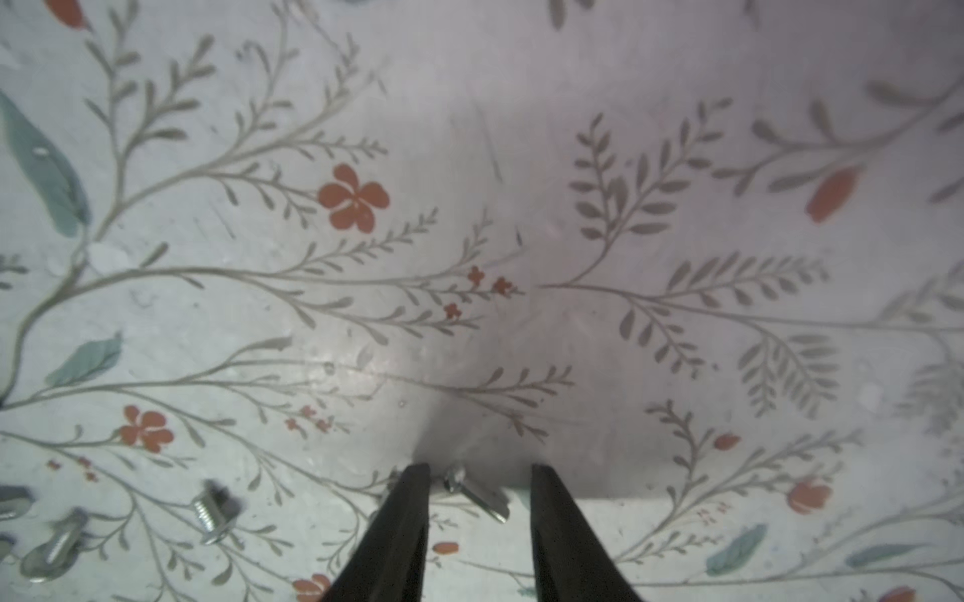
Euclidean distance, fingertips → the small silver screw located at [212, 519]? No need to be exact. Answer: ~0.08 m
